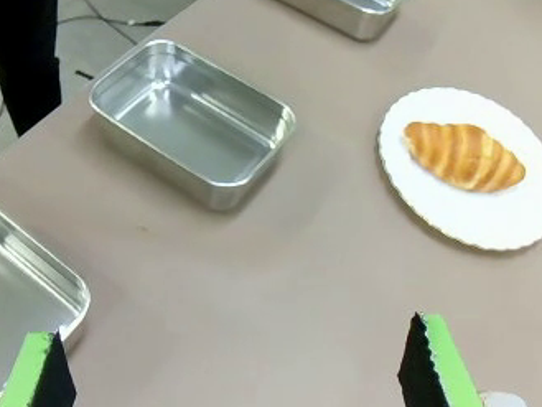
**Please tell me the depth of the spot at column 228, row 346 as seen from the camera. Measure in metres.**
roughly 0.491 m

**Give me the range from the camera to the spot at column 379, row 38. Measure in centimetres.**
roughly 76.7 cm

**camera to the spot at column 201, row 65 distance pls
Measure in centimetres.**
roughly 60.7 cm

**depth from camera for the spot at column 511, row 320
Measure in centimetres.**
roughly 55.6 cm

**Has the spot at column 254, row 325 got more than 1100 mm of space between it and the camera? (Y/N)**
N

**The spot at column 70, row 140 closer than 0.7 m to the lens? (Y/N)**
Y

